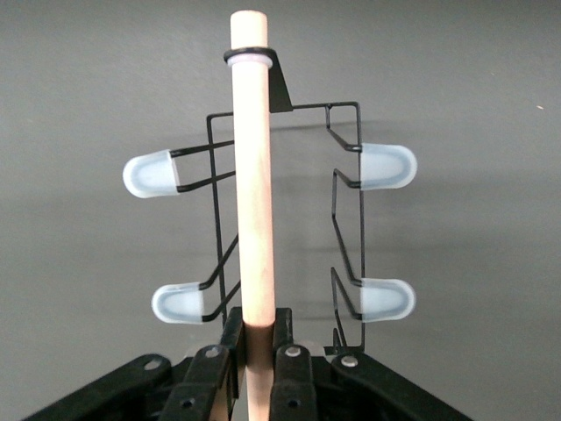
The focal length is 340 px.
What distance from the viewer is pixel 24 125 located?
16.14 inches

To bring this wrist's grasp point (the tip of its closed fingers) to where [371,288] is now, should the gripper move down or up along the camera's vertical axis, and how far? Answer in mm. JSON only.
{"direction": "up", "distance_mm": 26}

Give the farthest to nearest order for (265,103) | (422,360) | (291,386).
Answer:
(422,360), (265,103), (291,386)

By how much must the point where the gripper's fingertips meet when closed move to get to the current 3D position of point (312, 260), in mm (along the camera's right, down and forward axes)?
(47, -5, 259)

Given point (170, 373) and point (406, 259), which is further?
point (406, 259)

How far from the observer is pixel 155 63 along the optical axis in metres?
0.380

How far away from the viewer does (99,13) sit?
37.2 centimetres

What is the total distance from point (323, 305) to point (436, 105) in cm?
27.1

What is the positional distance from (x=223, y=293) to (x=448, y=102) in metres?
0.341

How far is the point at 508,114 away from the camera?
1.193 feet

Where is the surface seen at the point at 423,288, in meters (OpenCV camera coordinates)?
(0.175, 0.092, 0.421)

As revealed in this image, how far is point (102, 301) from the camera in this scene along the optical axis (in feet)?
1.516

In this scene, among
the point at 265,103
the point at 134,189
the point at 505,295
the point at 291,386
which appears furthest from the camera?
the point at 505,295

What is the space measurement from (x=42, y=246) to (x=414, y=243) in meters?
0.480

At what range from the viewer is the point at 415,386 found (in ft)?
0.322

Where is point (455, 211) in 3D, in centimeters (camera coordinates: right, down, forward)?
(20.1, -0.3, 39.4)

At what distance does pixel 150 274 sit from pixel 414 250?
0.337 m

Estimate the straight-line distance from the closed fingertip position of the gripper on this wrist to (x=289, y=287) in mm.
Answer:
273

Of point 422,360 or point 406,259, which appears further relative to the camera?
point 422,360

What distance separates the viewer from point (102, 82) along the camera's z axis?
39.0cm

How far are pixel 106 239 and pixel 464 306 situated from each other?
464mm

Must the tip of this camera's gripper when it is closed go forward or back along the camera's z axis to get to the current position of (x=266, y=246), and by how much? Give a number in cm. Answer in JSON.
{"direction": "back", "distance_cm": 2.5}

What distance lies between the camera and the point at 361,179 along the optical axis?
15.5 cm

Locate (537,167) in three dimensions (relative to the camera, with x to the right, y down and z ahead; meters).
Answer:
(0.283, -0.053, 0.375)

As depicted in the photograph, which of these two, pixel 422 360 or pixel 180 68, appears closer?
pixel 180 68

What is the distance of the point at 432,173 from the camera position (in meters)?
0.385

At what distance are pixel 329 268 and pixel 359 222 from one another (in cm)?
7.0
